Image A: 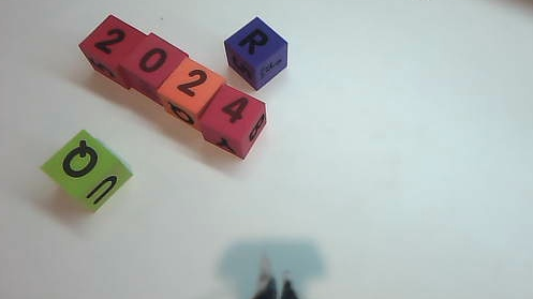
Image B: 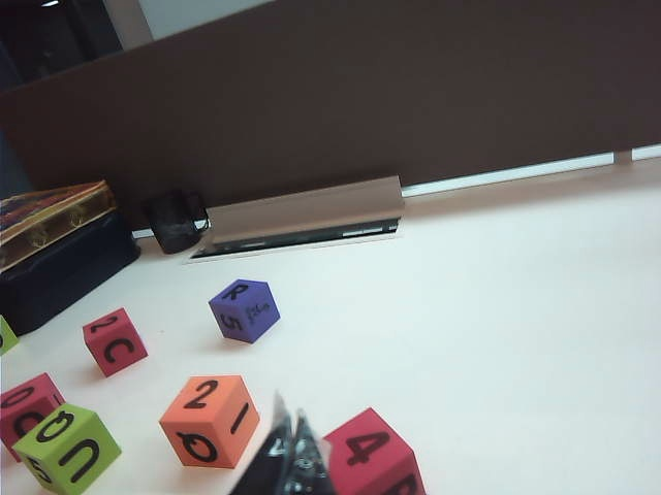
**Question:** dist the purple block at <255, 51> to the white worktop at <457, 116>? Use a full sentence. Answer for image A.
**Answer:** The distance of the purple block at <255, 51> from the white worktop at <457, 116> is about 24.7 cm.

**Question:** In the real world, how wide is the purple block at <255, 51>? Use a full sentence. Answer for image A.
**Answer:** The purple block at <255, 51> is roughly 6.7 cm across.

